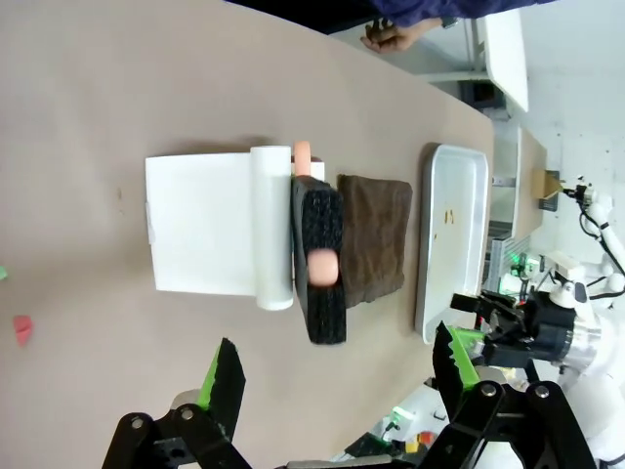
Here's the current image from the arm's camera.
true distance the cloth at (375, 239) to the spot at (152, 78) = 331 mm
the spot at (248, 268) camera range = 246 mm
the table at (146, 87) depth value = 223 mm
